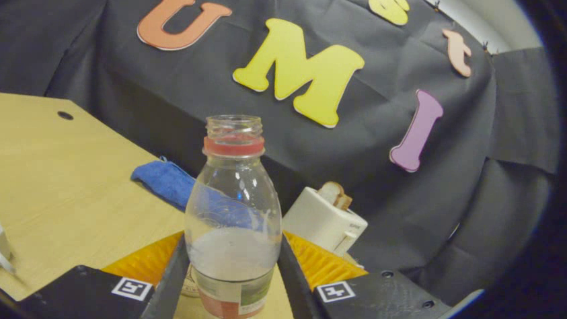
### Compute the depth of the spot at (297,180) in camera coordinates.
The distance from the camera to the spot at (297,180) is 0.649 m.

### Please report the distance between the lens and the spot at (253,173).
The distance between the lens and the spot at (253,173) is 0.111 m.

### What distance separates the spot at (237,105) from the camera?
Relative to the camera, the spot at (237,105) sits at a depth of 0.599 m.

### Does the camera see the spot at (223,47) at a greater distance than the spot at (364,215)?
no

### How long would a straight line from the spot at (223,47) to the spot at (192,121) be?
The real-world distance between the spot at (223,47) and the spot at (192,121) is approximately 0.299 m.

### Relative to the camera, is the spot at (192,121) farther off than the spot at (59,196)?
yes

